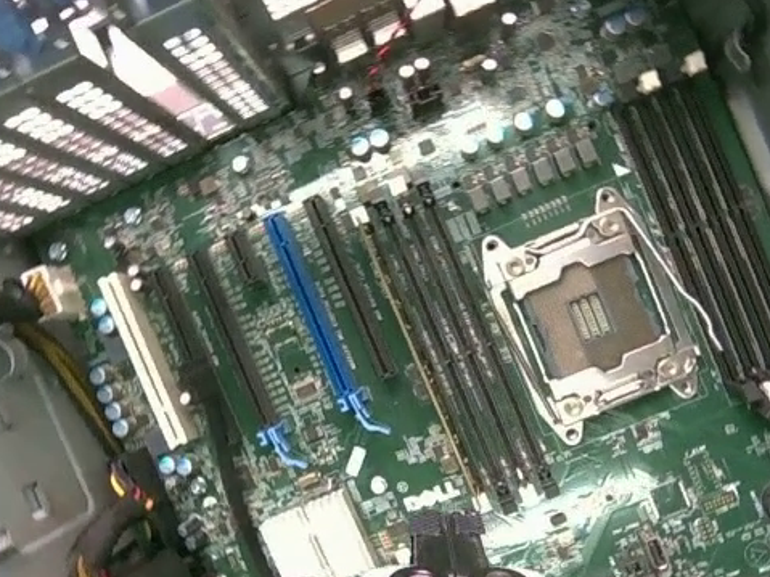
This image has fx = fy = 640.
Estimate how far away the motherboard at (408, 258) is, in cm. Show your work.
Real size ~ 24.9 cm
Edges: (336, 73), (528, 567)
Size in pixels = sqrt((528 - 336)**2 + (567 - 73)**2) = 530 px
Distance = focal length * real size / size in pixels = 640 * 24.9 / 530 = 30.1 cm
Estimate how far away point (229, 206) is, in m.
0.301
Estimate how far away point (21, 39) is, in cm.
18.3
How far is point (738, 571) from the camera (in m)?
0.293
